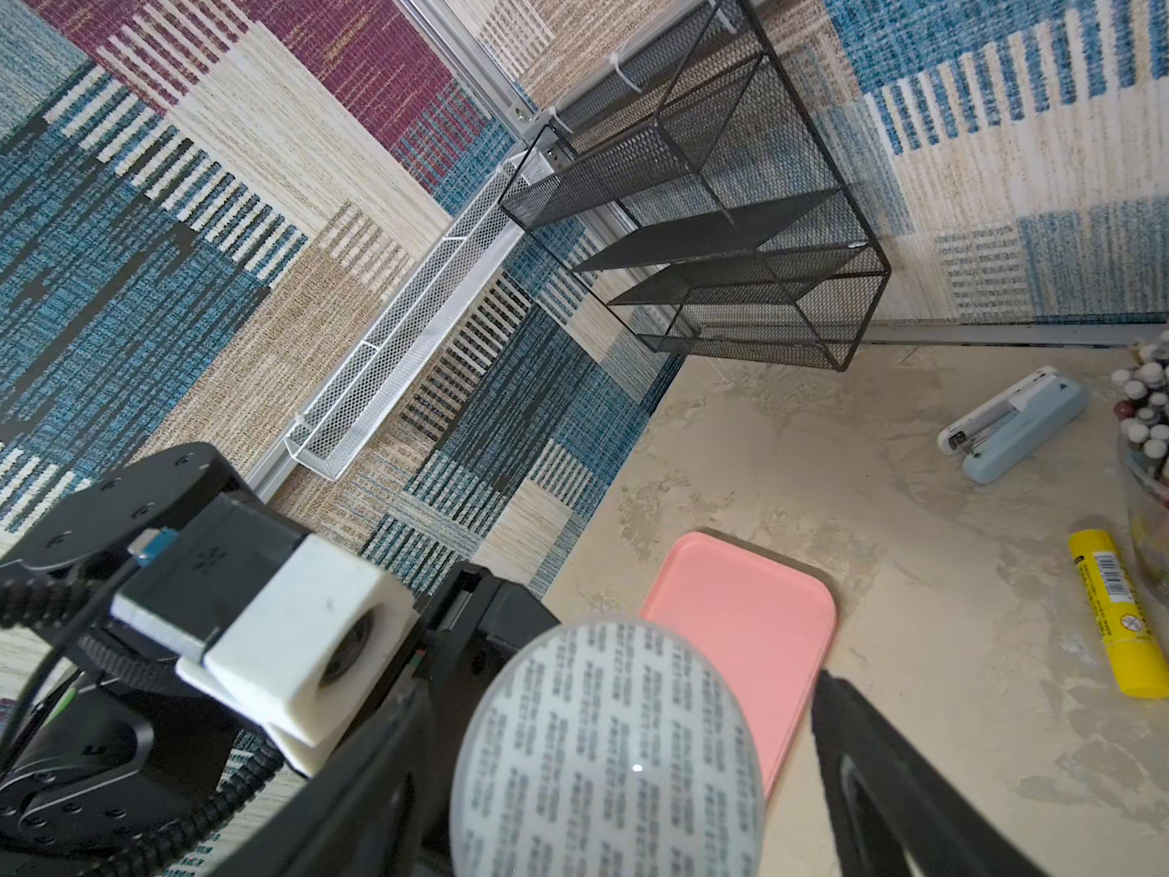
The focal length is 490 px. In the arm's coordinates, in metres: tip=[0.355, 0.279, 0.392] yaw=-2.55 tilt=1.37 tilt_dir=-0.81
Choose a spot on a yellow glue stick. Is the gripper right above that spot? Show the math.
Yellow glue stick: pixel (1121, 614)
Where the gripper would land: below the picture
Gap right in the picture ≈ 0.127 m
Gap up in the picture ≈ 0.129 m
Picture right, in the arm's axes = (cos(yaw), sin(yaw)) = (cos(-2.55), sin(-2.55)) = (-0.830, -0.558)
Picture up, in the arm's axes = (-sin(yaw), cos(yaw)) = (0.558, -0.830)
Move = gap right × picture right + gap up × picture up = 0.127 × (-0.830, -0.558) + 0.129 × (0.558, -0.830) = (-0.033, -0.178) m
New position = tip + move = (0.355, 0.279) + (-0.033, -0.178) = (0.322, 0.101) m
Distance to move = √((-0.033)² + (-0.178)²) = 0.181 m
Lined up (within 0.02 m)? 0.181 ≥ 0.02, so no
